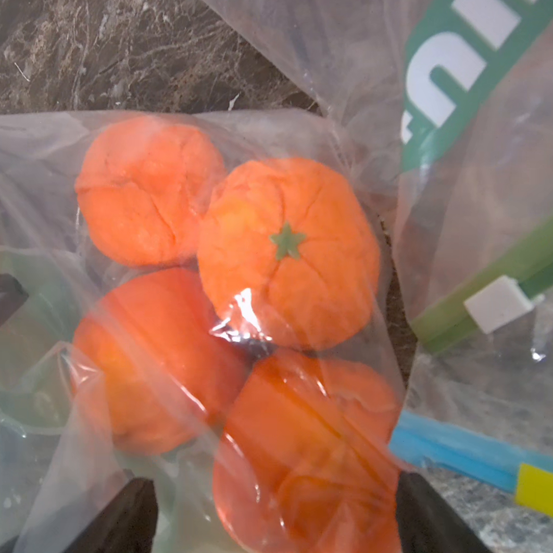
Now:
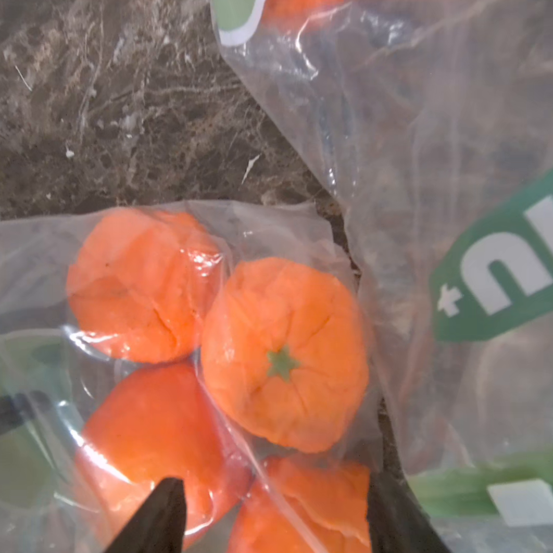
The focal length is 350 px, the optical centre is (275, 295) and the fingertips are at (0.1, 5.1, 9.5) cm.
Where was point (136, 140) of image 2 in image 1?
[124, 106]
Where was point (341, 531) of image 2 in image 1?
[342, 395]
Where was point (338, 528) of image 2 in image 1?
[339, 393]
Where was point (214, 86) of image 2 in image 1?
[192, 38]
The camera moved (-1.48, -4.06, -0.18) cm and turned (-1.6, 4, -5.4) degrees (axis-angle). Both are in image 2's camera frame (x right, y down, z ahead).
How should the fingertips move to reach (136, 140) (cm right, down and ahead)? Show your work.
Match in image 1: (124, 106)
Lens distortion: small
Corrected for the turn = (124, 106) rotated by (1.6, -4, 5.4) degrees = (111, 72)
Shift in y = 72 - 140 = -68 px
Pixels from centre = 72 - 295 = -223 px
Depth = (focal length * move down - pixels from centre * move ahead) / shift = (350 * (-4.06) - (-223) * (-0.18)) / (-68) = (-1421 - 40.14) / (-68) = -1461.14 / (-68) = 21.5 cm
Right of the camera ~ -8.6 cm
Down from the camera ~ -8.9 cm
From the fingertips = (right, down, depth) - fingertips = (-8.6, -8.9, 21.5) - (0.1, 5.1, 9.5) = (-8.7, -14.0, 12.0) cm
Between the fingers? no
